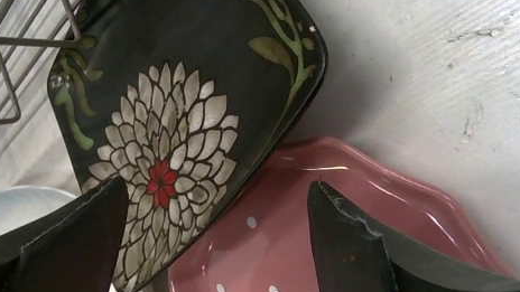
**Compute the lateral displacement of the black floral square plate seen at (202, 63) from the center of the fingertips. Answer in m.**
The lateral shift required before the jaws line up with the black floral square plate seen at (202, 63) is 0.012 m to the left.

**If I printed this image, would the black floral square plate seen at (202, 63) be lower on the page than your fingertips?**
No.

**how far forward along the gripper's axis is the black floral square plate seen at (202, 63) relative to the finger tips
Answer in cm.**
The along-axis distance from the fingertips to the black floral square plate seen at (202, 63) works out to 9.9 cm.

